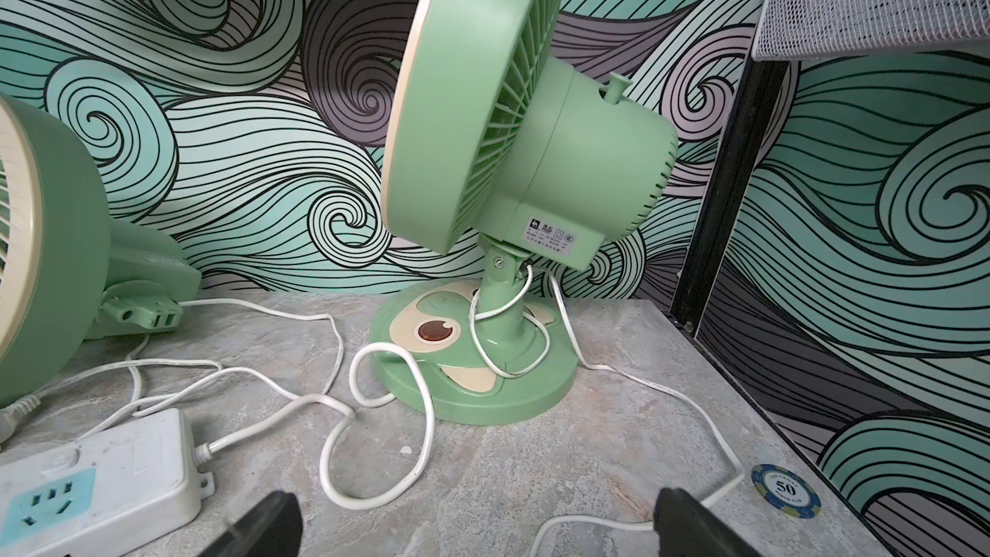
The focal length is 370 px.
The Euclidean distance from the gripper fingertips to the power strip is 285 millimetres.
